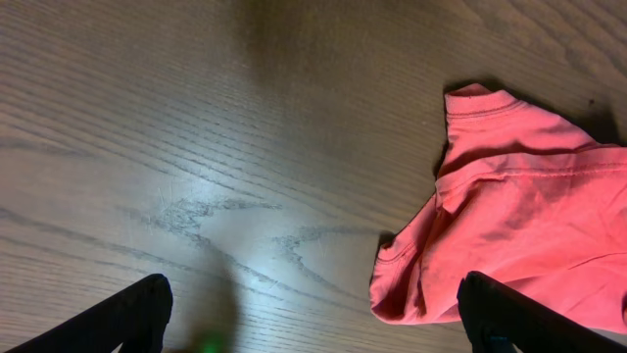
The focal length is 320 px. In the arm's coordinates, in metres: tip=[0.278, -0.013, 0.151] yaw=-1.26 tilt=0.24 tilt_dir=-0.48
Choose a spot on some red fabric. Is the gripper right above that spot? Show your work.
Red fabric: pixel (521, 220)
Spot straight below the gripper: (278, 160)
Error right in the image: about 0.182 m
Error up in the image: about -0.041 m
Image right, in the arm's axes = (cos(yaw), sin(yaw)) = (cos(-1.26), sin(-1.26)) = (0.306, -0.952)
Image up, in the arm's axes = (-sin(yaw), cos(yaw)) = (0.952, 0.306)
Move = error right * image right + error up * image up = 0.182 * (0.306, -0.952) + (-0.041) * (0.952, 0.306) = (0.017, -0.186) m
Target = tip + move = (0.278, -0.013) + (0.017, -0.186) = (0.295, -0.199) m
Length of the move = sqrt(0.017^2 + (-0.186)^2) = 0.187 m
Lined up (within 0.02 m)? 0.187 >= 0.02, so no
